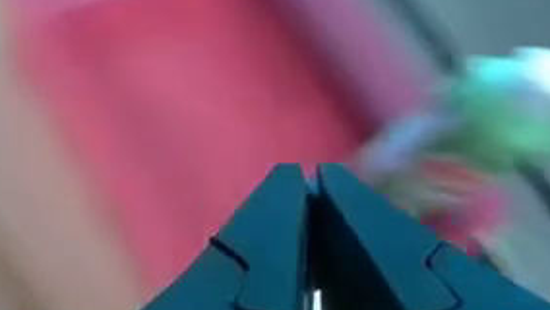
Q1. Quick one: depth of the point at (492, 264) in inches? Return JSON.
A1. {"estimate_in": 16.2}

Q2. Where along the depth axis is the point at (243, 161), counting from the camera in inches? Return JSON.
A2. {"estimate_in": 15.0}

Q3. Which is at less depth: the point at (541, 252) or the point at (20, 140)? Return JSON.
A3. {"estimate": "point at (20, 140)"}

Q4. Could you estimate how far the point at (252, 278) is from the camera in inches? Return JSON.
A4. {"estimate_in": 2.7}

Q5. Distance between the point at (541, 252) and the point at (492, 264) please
[inches] Return JSON.
A5. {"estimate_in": 51.9}

Q6. How far from the camera would you say the point at (132, 41) is in inches? Return JSON.
A6. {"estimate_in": 15.0}

